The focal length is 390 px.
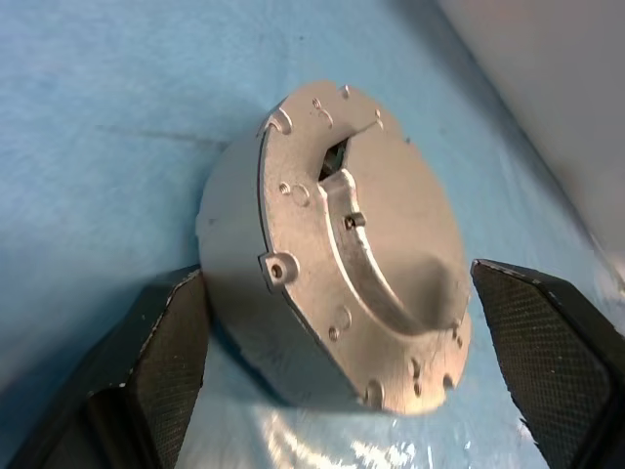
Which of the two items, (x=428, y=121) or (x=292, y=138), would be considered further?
(x=428, y=121)

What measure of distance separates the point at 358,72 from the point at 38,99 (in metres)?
0.15

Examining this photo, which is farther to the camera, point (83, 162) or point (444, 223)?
point (444, 223)

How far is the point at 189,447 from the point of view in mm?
85

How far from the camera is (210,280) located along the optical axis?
0.09 meters

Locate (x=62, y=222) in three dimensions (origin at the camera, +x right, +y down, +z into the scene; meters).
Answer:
(-0.053, -0.003, 0.081)

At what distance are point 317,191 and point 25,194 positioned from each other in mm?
62

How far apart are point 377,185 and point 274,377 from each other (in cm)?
5.6

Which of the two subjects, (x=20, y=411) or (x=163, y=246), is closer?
(x=20, y=411)

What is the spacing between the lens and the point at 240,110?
12.7cm

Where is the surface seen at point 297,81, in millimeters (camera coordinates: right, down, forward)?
(-6, -63, 154)

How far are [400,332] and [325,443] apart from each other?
0.143 feet

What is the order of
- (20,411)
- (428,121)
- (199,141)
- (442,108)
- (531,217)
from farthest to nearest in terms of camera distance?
(531,217) → (442,108) → (428,121) → (199,141) → (20,411)

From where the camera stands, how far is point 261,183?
84 millimetres

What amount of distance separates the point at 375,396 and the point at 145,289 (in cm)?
5.4

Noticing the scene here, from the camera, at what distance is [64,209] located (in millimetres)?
82

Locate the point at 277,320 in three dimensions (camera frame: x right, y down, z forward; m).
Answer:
(-0.007, 0.018, 0.081)

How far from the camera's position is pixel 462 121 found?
0.29m

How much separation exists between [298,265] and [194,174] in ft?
0.15

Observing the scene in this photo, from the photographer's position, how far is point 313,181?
0.10 metres

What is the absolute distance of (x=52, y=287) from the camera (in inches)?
3.03

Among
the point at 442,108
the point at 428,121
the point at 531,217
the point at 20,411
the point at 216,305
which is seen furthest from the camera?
the point at 531,217

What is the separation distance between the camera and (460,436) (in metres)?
0.16
